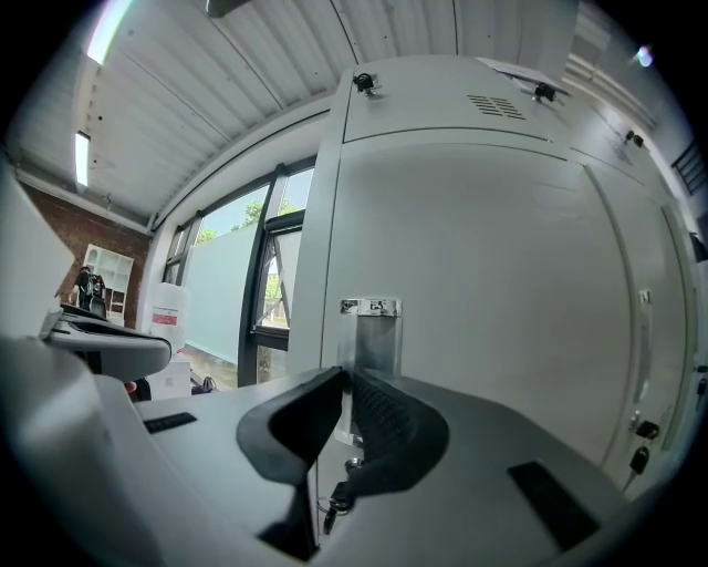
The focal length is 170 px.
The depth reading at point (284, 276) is 125 centimeters.
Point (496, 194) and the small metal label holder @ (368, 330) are 14 centimeters apart.
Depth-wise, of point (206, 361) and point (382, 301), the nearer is point (382, 301).
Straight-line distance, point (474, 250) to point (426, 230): 3 centimeters.
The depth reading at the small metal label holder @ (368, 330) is 11 centimeters.
